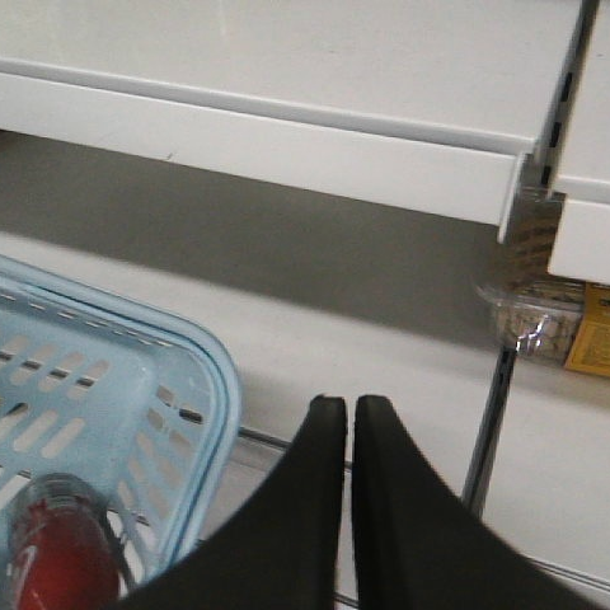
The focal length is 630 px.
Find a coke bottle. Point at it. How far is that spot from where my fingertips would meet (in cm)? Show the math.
Where the fingertips would meet: pixel (356, 441), depth ≈ 12.0 cm
Coke bottle: pixel (62, 550), depth ≈ 34.6 cm
Ahead = object depth - fingertip depth = 34.6 - 12.0 = 22.6 cm
Right of the fingertips ≈ -16.1 cm
Down from the fingertips ≈ 11.6 cm
Total distance = sqrt(ahead^2 + right^2 + down^2) = sqrt(22.6^2 + (-16.1)^2 + 11.6^2) = 30.1 cm
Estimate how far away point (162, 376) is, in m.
0.39
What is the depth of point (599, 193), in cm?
21.9
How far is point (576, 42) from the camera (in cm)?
31.9
